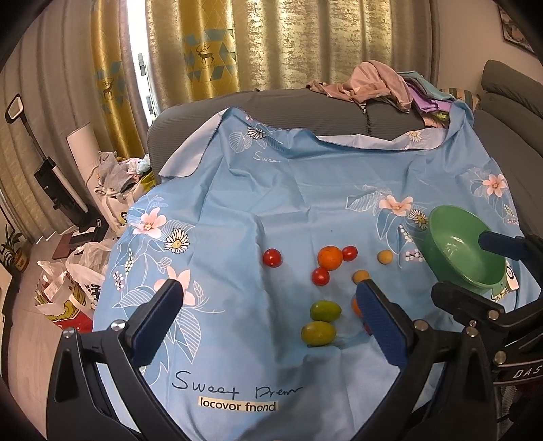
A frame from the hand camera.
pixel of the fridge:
not in the image
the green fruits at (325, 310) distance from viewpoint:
25.7 cm
